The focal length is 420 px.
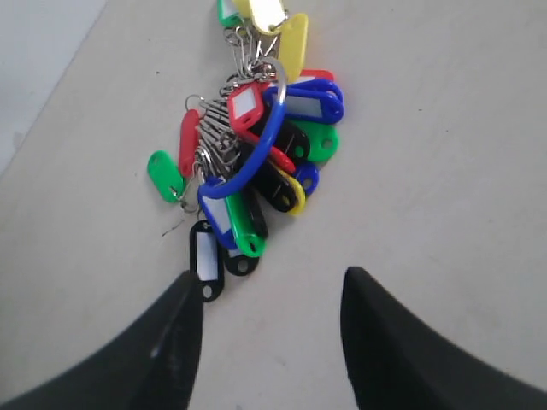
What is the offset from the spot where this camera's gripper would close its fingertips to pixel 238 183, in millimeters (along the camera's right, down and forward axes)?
(-16, -34, 93)

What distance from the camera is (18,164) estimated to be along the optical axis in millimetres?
440

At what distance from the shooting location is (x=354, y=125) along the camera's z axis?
22.5cm

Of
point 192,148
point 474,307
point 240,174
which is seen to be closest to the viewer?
point 474,307

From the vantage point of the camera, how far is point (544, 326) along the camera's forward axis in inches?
6.32

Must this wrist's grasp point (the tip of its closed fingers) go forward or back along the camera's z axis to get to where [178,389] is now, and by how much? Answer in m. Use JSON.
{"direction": "back", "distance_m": 0.032}

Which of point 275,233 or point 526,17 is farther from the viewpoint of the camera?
point 275,233

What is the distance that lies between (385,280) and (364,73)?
110mm

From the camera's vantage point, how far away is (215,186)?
0.816 ft

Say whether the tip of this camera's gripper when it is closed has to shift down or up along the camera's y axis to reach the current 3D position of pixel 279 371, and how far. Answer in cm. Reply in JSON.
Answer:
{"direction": "down", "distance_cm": 6.4}

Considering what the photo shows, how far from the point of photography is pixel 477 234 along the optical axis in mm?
180

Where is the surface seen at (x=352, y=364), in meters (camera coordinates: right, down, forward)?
(0.019, 0.041, 0.099)

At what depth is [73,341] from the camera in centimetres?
32.6

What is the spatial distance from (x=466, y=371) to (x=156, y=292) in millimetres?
244

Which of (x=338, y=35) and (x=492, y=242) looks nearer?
(x=492, y=242)

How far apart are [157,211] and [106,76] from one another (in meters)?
0.153

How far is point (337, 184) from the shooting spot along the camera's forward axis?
0.223m

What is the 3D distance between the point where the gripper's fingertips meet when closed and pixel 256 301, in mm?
121

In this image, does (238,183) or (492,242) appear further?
(238,183)

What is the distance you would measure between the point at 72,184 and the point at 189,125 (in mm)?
148

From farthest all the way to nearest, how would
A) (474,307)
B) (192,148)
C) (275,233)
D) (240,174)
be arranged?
(192,148), (275,233), (240,174), (474,307)

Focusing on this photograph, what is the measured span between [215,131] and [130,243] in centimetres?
11.2

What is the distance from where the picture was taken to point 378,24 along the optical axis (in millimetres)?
229

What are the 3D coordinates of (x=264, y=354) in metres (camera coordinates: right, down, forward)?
(-0.004, 0.090, 0.227)

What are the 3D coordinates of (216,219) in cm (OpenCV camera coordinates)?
(-3.3, 1.9, 24.7)

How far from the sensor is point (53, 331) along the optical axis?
13.52 inches

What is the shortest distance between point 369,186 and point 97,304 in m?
0.226
